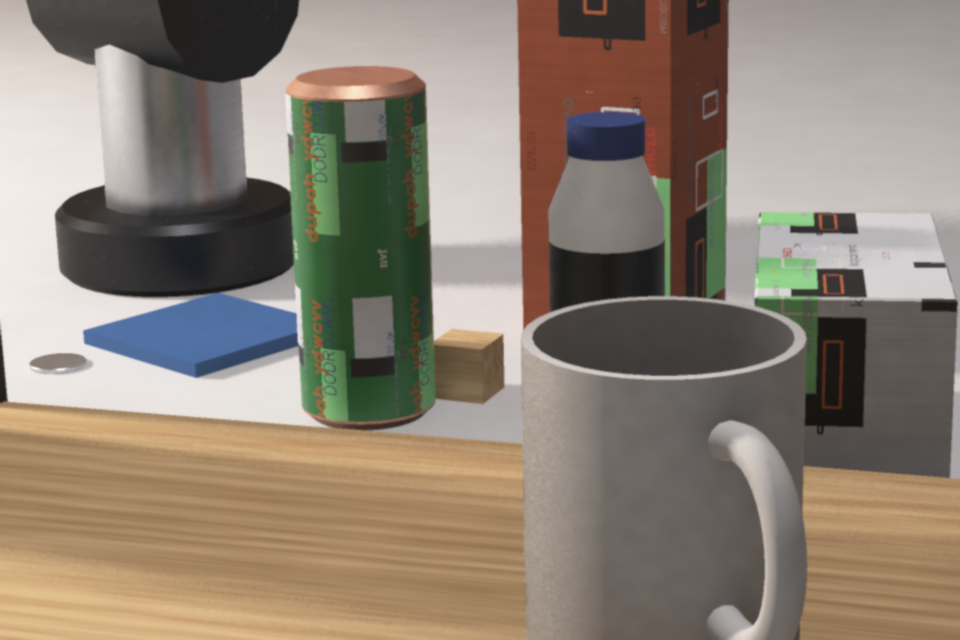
<question>What depth does the camera see the can seen at (362, 245) at? I need it in mm. A rough figure will do. Answer in a sentence.</question>
<answer>The camera sees the can seen at (362, 245) at a depth of 764 mm.</answer>
<question>What depth does the camera see the coin seen at (57, 363) at? I need it in mm. A rough figure will do. Answer in a sentence.</question>
<answer>The camera sees the coin seen at (57, 363) at a depth of 874 mm.</answer>
<question>What depth does the camera see the tile seen at (199, 334) at? I need it in mm. A rough figure will do. Answer in a sentence.</question>
<answer>The camera sees the tile seen at (199, 334) at a depth of 896 mm.</answer>
<question>What depth does the camera see pixel (604, 59) at? I need it in mm. A rough figure will do. Answer in a sentence.</question>
<answer>The camera sees pixel (604, 59) at a depth of 837 mm.</answer>
<question>What depth does the camera see pixel (510, 19) at? I need it in mm. A rough figure will do. Answer in a sentence.</question>
<answer>The camera sees pixel (510, 19) at a depth of 1840 mm.</answer>
<question>What depth does the camera see the mug seen at (663, 471) at? I need it in mm. A rough figure will do. Answer in a sentence.</question>
<answer>The camera sees the mug seen at (663, 471) at a depth of 510 mm.</answer>
